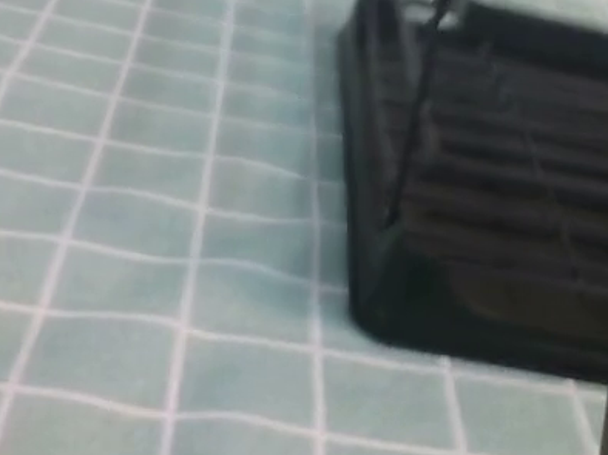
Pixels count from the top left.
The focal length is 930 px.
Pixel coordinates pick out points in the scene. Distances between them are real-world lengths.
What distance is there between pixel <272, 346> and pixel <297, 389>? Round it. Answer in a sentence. Measured point to point, pixel <272, 346> and pixel <297, 389> are 2 cm apart.
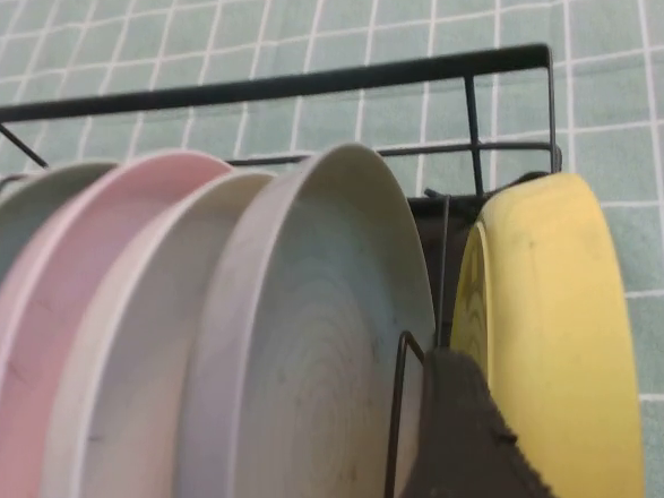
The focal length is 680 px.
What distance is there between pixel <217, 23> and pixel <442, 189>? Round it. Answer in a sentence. Measured point to point, pixel <217, 23> and pixel <442, 189> are 23 cm apart.
